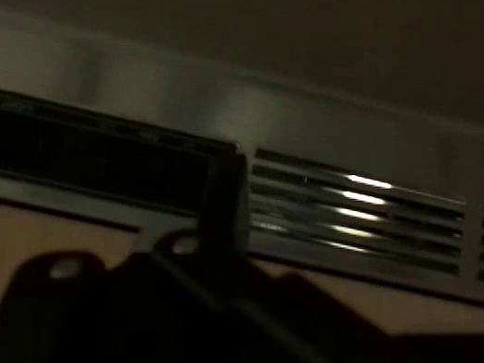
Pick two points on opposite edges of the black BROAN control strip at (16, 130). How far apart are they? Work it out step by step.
True size ≈ 2.9 cm
Endpoints: (6, 176), (24, 96)
Size in the image = √((24 - 6)² + (176 - 96)²) = 82 px
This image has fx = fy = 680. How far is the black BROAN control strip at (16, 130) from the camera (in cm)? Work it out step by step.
Distance from the camera = focal length · true size / size in the image = 680 · 2.9 / 82 = 24.0 cm
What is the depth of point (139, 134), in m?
0.243
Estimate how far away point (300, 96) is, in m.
0.255
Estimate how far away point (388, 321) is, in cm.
24.0
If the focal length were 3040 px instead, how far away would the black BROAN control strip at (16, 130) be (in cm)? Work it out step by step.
Distance from the camera = focal length · true size / size in the image = 3040 · 2.9 / 82 = 107.5 cm
